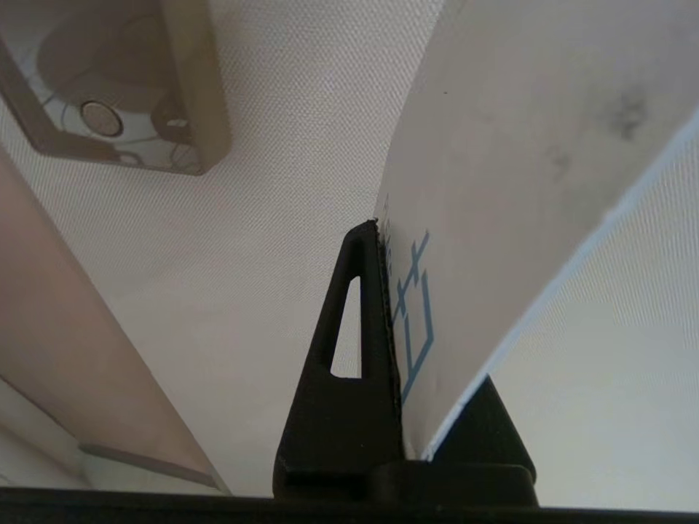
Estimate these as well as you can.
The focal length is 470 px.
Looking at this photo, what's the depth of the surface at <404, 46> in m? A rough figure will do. 0.15 metres.
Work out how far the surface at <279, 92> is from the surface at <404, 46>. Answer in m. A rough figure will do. I'd say 0.05 metres.
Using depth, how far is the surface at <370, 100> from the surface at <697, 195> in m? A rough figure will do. It comes to 0.12 metres.
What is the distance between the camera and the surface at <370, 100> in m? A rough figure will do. Looks like 0.17 metres.
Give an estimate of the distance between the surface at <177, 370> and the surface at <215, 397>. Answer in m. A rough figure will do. About 0.05 metres apart.
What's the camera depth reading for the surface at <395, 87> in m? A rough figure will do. I'd say 0.16 metres.
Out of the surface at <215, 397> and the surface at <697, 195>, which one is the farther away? That's the surface at <215, 397>.
